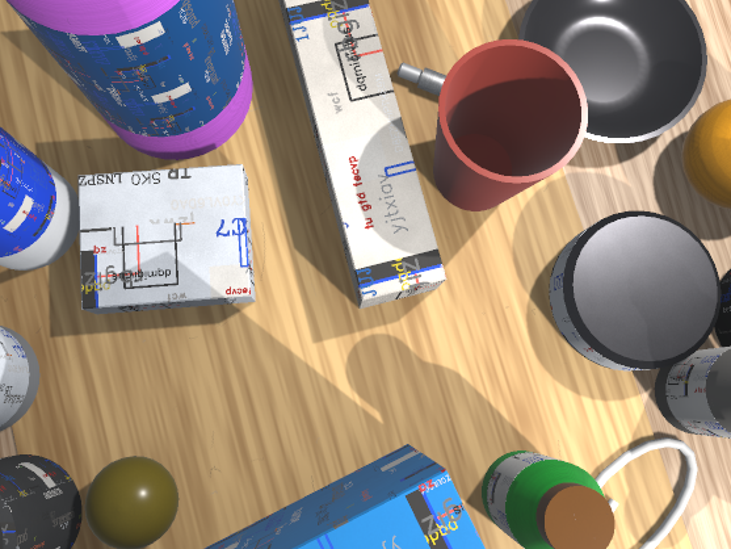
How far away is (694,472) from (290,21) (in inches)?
12.92

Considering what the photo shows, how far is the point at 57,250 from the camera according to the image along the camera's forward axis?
16.38 inches

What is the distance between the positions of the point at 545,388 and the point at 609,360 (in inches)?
1.66

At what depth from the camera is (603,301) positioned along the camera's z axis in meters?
0.401

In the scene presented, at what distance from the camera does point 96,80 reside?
1.085ft

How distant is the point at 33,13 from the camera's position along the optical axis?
27.7cm

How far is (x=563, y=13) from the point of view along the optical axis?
45.4 cm

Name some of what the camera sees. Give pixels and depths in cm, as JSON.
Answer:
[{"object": "cup", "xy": [505, 122], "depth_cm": 42.2}, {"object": "box", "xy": [357, 126], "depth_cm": 40.3}, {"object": "bowl", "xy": [622, 47], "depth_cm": 45.7}]

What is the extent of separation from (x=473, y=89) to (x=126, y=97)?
0.555 feet

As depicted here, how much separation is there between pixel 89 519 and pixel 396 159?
235 mm

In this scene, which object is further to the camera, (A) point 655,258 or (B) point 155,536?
(A) point 655,258

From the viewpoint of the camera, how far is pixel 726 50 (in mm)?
465

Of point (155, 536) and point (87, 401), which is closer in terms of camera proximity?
point (155, 536)

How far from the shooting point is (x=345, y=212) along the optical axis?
396 mm

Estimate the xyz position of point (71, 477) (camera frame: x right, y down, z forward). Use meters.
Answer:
(-0.157, 0.108, 0.410)

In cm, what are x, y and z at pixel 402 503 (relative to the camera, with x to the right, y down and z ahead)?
(1.3, 8.3, 27.7)

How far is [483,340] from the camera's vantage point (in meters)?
0.430
